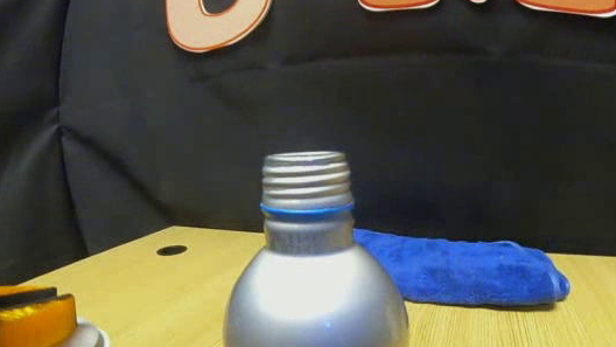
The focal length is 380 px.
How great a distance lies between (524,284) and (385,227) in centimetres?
24.1

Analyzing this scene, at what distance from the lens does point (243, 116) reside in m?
0.569

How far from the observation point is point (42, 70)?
26.57 inches

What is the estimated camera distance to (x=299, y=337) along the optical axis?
0.086 m

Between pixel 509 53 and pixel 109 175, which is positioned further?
pixel 109 175

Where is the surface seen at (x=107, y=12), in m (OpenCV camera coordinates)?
(-0.425, -0.410, 0.646)

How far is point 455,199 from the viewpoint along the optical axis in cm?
46.6

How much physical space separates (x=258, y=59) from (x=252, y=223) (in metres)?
0.304

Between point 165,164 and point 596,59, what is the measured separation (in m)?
0.705

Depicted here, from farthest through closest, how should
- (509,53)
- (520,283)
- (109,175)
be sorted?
(109,175) → (509,53) → (520,283)

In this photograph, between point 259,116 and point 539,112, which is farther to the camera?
point 259,116

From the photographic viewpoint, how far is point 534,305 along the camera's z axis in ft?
0.999

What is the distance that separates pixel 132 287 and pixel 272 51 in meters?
0.420

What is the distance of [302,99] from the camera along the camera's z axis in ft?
1.720

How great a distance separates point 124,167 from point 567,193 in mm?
784

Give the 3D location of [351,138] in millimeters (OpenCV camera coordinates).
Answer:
(59, -55, 507)

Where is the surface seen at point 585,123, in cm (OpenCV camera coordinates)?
(33.5, -8.8, 36.5)

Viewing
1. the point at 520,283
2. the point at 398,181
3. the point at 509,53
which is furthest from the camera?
the point at 398,181

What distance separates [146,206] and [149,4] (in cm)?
46.0

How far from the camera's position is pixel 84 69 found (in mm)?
692

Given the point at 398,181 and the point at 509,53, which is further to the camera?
the point at 398,181

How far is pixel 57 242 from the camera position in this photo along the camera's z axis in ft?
2.295

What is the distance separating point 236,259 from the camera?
1.657ft
